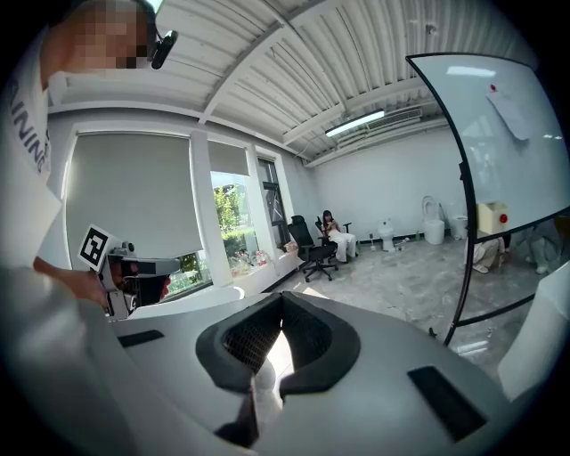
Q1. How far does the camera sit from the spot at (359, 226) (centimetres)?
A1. 331.2 cm

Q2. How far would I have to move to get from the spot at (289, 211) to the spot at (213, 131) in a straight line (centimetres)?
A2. 208.5 cm

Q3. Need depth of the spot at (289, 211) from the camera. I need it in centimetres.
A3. 294.5 cm

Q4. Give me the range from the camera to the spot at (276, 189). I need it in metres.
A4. 3.026 m

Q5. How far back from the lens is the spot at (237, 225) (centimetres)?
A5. 221.1 cm

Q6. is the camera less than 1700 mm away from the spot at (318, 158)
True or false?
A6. False

